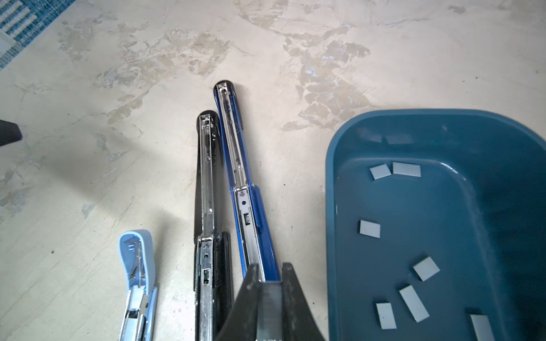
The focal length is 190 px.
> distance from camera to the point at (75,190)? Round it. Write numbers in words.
Twenty-five centimetres
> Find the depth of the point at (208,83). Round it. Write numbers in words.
Twenty-nine centimetres
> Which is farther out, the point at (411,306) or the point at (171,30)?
The point at (171,30)
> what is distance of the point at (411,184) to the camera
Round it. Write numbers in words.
Twenty centimetres
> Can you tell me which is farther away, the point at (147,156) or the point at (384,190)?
The point at (147,156)
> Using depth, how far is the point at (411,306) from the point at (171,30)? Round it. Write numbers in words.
Forty-nine centimetres
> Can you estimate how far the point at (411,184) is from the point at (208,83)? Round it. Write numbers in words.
Twenty-nine centimetres
